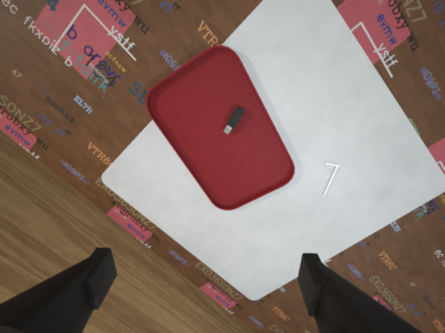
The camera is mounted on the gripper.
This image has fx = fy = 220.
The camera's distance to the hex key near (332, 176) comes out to 37.3 cm.
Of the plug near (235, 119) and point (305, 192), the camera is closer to the plug near (235, 119).
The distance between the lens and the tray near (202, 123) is 34.7 cm.
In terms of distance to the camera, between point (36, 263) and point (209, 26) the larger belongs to point (36, 263).
